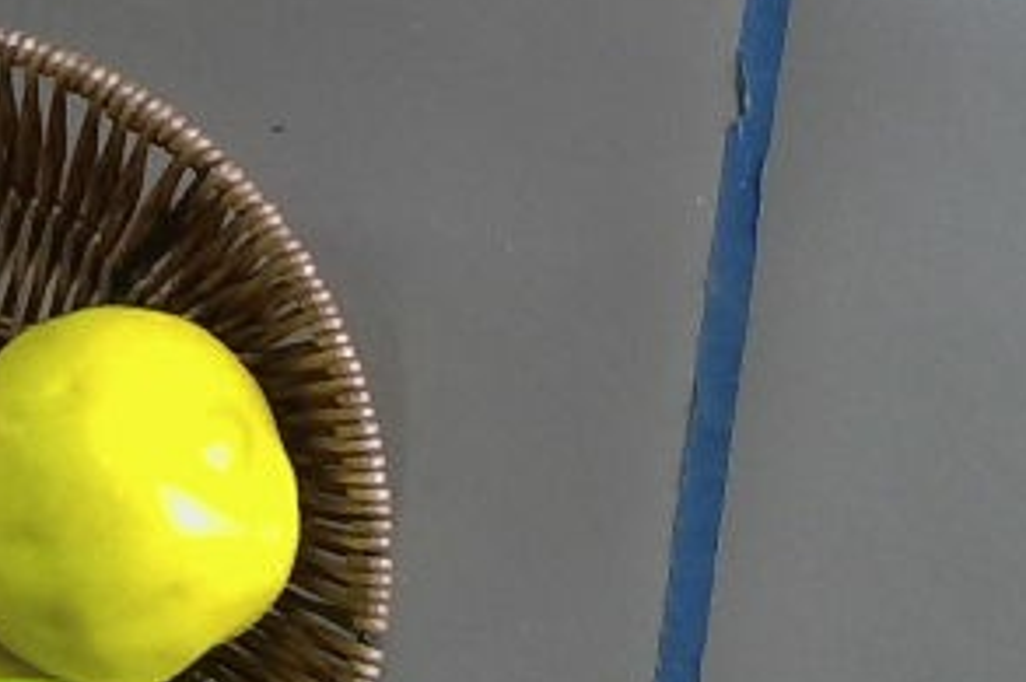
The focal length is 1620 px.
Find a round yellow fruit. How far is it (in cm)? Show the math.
Position in the image: (96, 519)
Edge pixels: (19, 657), (219, 340)
Size in the image = √((219 - 19)² + (657 - 340)²) = 375 px
Physical size ≈ 7.3 cm
Depth = focal length × physical size / size in the image = 1620 × 7.3 / 375 = 31.5 cm
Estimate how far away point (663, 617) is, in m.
0.372
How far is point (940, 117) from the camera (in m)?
0.369
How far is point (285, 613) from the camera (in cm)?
35.6
